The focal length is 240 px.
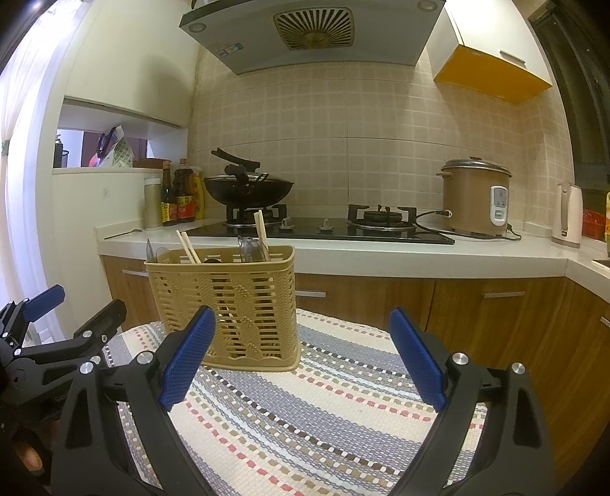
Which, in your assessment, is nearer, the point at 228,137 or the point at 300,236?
the point at 300,236

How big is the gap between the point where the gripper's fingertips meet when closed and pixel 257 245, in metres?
0.13

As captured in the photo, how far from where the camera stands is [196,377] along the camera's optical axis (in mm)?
247

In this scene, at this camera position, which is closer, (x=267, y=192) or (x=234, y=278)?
(x=234, y=278)

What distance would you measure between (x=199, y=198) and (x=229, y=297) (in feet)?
3.18

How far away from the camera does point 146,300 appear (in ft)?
1.95

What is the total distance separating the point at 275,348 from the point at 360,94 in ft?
3.46

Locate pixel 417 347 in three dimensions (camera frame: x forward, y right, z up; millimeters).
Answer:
(77, 44, -38)

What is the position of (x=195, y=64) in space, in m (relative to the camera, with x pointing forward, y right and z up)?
(0.924, -0.614, 1.045)

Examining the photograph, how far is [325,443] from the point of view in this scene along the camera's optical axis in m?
0.16

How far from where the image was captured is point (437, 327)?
448 mm

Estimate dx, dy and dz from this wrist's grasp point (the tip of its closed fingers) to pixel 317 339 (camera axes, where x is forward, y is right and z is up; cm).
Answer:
(20.4, 1.9, -10.0)

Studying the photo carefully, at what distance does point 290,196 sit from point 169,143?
77.2 cm

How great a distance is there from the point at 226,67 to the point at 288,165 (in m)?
0.69

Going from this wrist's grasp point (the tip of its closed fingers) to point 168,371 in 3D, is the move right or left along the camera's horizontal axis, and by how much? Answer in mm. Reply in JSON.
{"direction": "left", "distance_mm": 46}

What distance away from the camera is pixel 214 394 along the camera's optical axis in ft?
0.72

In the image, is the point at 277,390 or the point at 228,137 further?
the point at 228,137

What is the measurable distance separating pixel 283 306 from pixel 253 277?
0.05 m

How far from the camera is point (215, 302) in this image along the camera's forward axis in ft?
0.81

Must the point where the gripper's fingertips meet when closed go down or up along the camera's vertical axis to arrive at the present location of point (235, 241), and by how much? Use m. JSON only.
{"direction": "up", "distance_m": 0.053}

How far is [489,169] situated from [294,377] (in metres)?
0.77

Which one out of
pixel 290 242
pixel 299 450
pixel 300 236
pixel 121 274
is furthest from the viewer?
pixel 121 274

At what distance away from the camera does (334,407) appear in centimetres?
20.5

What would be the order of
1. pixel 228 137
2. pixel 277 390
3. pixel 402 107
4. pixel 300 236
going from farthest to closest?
pixel 228 137 > pixel 402 107 > pixel 300 236 > pixel 277 390

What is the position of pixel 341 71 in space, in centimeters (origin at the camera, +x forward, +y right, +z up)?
(85.6, 17.6, 82.1)

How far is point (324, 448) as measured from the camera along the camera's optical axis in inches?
6.09

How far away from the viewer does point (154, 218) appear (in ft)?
2.49
